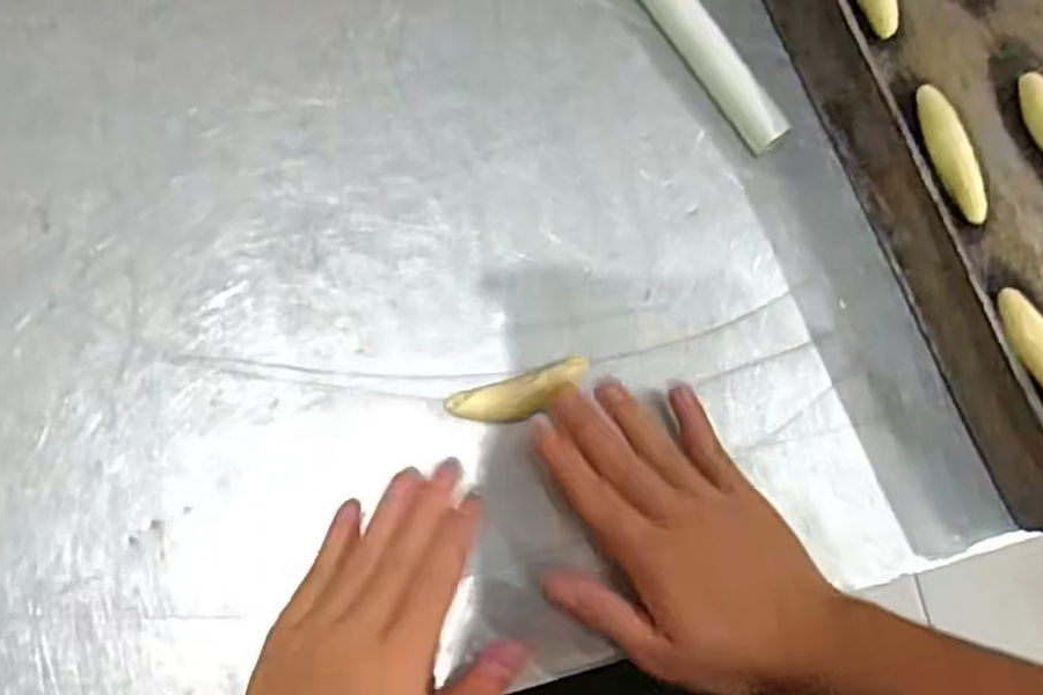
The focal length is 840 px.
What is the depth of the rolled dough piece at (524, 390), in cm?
40.4
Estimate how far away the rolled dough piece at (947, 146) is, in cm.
44.4
